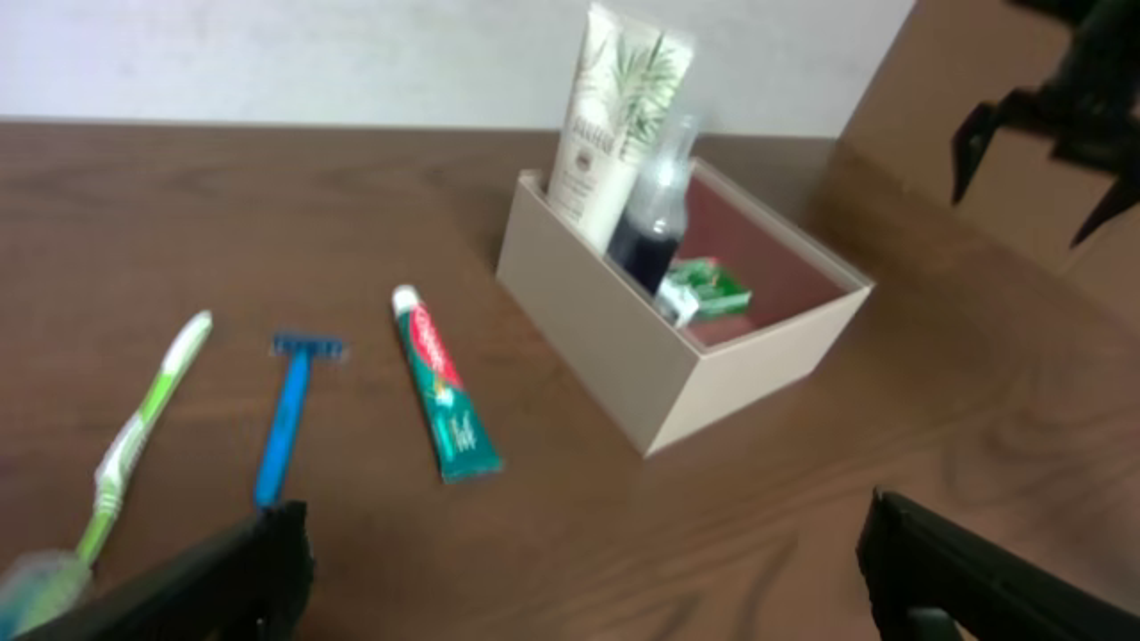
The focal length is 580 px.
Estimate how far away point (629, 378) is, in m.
0.35
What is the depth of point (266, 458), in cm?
28.3
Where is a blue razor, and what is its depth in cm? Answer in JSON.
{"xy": [310, 348], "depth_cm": 34.6}
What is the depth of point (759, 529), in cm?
34.2
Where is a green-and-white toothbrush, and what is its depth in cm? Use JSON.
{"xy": [48, 577], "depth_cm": 22.1}
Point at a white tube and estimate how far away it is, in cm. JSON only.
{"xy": [635, 59], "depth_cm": 32.0}
